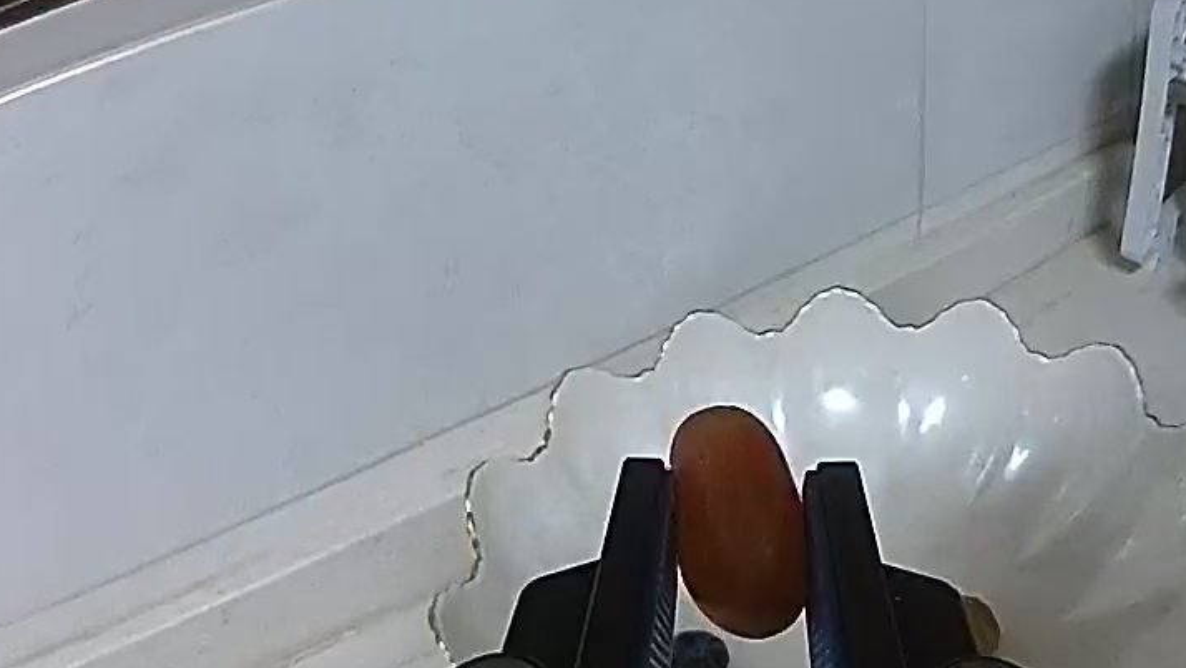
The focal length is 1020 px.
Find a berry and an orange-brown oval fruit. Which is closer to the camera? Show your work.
Berry: at (701, 660), depth: about 34.1 cm
Orange-brown oval fruit: at (735, 540), depth: about 11.3 cm
Comparison: 11.3 < 34.1
Closer: orange-brown oval fruit
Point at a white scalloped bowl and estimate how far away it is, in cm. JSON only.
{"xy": [1100, 532], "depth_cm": 36.9}
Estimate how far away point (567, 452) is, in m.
0.387
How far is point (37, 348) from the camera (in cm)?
27.5
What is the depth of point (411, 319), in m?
0.363
